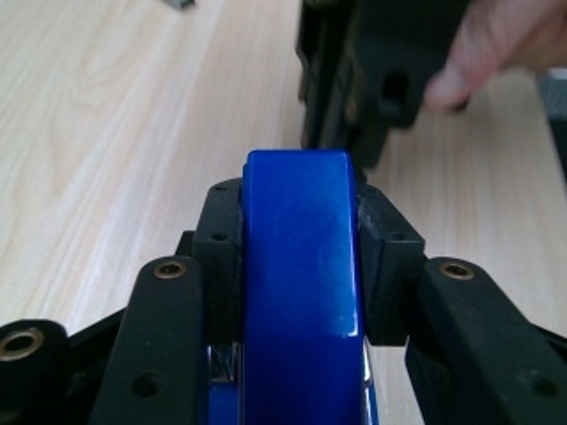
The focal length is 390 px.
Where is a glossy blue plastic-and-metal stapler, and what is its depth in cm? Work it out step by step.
Position in the image: (300, 257)
Edges: (246, 288), (357, 287)
Size in pixels = √((357 − 246)² + (288 − 287)²) = 111 px
Actual size ≈ 2.0 cm
Depth = focal length × actual size / size in pixels = 390 × 2.0 / 111 = 7.0 cm
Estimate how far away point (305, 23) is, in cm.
15.5
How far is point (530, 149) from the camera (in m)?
0.19
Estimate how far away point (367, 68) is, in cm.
10.1
